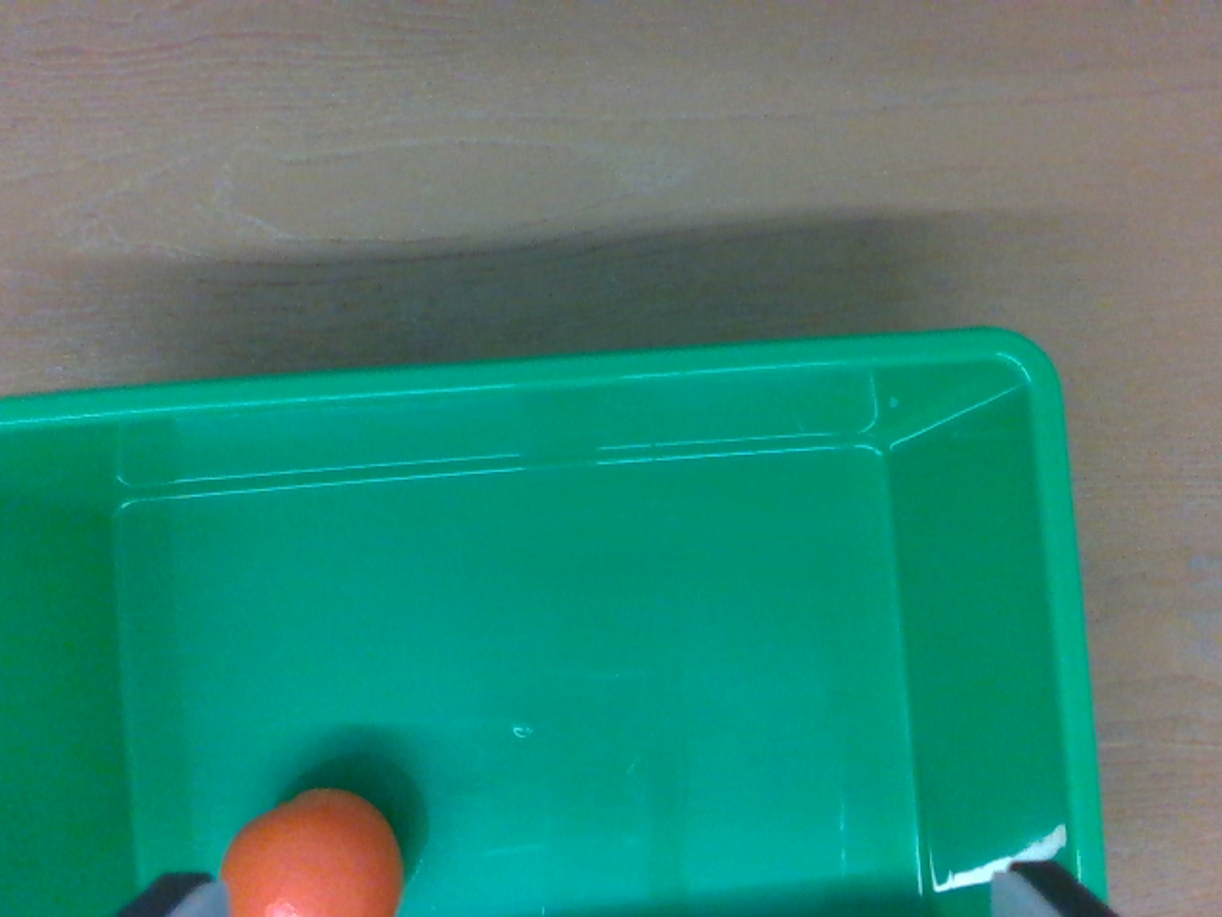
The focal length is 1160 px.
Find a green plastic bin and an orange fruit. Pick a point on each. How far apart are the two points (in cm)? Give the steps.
Green plastic bin: pixel (573, 373), depth ≈ 39.6 cm
Orange fruit: pixel (317, 862), depth ≈ 45.2 cm
Difference in the image plane ≈ 20.9 cm
Depth difference = 45.2 − 39.6 = 5.6 cm
Straight-line distance = √(difference in the image plane² + depth difference²) = √(20.9² + 5.6²) = 21.6 cm
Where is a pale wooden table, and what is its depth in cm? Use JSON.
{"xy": [573, 134], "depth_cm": 53.6}
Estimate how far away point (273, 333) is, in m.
0.529
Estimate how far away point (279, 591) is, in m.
0.522
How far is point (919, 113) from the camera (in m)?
0.539
